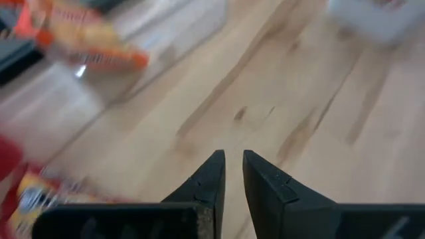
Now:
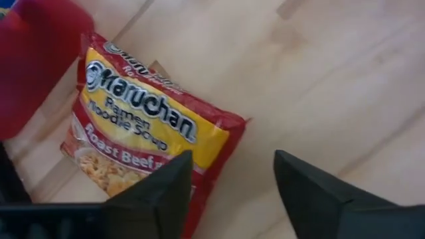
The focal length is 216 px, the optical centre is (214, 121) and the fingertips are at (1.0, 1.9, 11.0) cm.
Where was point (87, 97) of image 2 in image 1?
[18, 220]
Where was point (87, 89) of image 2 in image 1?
[20, 212]
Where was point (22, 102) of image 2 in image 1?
out of view
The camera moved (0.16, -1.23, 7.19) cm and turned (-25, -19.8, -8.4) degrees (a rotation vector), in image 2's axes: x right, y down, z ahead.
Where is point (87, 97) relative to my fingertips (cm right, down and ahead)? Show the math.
Same point in image 1: (18, 220)
Lens distortion: small
Without the rotation = (18, 220) rotated by (25, 19.8, 8.4) degrees = (129, 93)
Parallax in x = 129 - 87 = 42 px
Pixels from centre = 129 - 214 = -85 px
Depth = (focal length * move right - pixels from centre * move ahead) / parallax = (216 * 0.16 - (-85) * 7.19) / 42 = (34.56 - (-611.15)) / 42 = 645.71 / 42 = 15.4 cm
Right of the camera = (x - centre x) * depth / focal length = (87 - 214) * 15.4 / 216 = -9.1 cm
Down from the camera = (y - centre y) * depth / focal length = (97 - 121) * 15.4 / 216 = -1.7 cm
From the fingertips = (right, down, depth) - fingertips = (-9.1, -1.7, 15.4) - (1.0, 1.9, 11.0) = (-10.1, -3.6, 4.4) cm
Between the fingers? no
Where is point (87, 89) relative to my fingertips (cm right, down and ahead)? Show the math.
Same point in image 1: (20, 212)
Lens distortion: small
Without the rotation = (20, 212) rotated by (25, 19.8, 8.4) degrees = (130, 88)
Parallax in x = 130 - 87 = 43 px
Pixels from centre = 130 - 214 = -84 px
Depth = (focal length * move right - pixels from centre * move ahead) / parallax = (216 * 0.16 - (-84) * 7.19) / 43 = (34.56 - (-603.96)) / 43 = 638.52 / 43 = 14.8 cm
Right of the camera = (x - centre x) * depth / focal length = (87 - 214) * 14.8 / 216 = -8.7 cm
Down from the camera = (y - centre y) * depth / focal length = (89 - 121) * 14.8 / 216 = -2.2 cm
From the fingertips = (right, down, depth) - fingertips = (-8.7, -2.2, 14.8) - (1.0, 1.9, 11.0) = (-9.7, -4.1, 3.8) cm
Between the fingers? no
